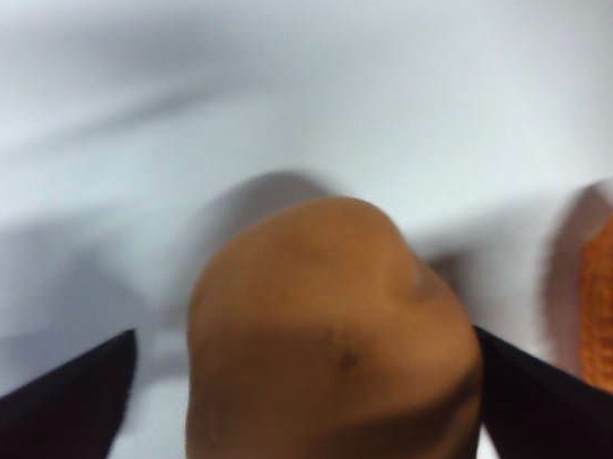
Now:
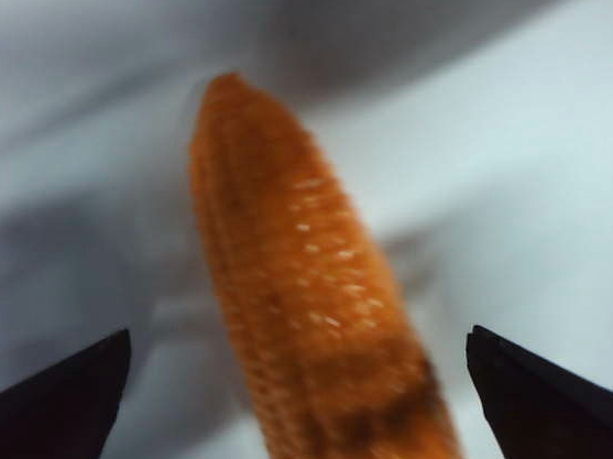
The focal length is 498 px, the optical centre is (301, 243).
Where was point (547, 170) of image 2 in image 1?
out of view
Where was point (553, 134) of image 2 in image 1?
out of view
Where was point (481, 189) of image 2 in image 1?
out of view
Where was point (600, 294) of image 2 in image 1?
out of view
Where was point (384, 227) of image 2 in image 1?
out of view
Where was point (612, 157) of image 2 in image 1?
out of view
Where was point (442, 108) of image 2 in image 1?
out of view
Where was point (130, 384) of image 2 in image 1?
on the gripper
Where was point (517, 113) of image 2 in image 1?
out of view
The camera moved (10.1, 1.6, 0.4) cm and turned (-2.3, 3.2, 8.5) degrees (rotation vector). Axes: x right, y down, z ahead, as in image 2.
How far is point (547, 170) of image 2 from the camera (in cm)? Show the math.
Same point in image 1: out of view, so can't triangulate
Depth ≈ 17.9 cm
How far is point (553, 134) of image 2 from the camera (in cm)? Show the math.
Same point in image 1: out of view, so can't triangulate
Depth ≈ 17.9 cm
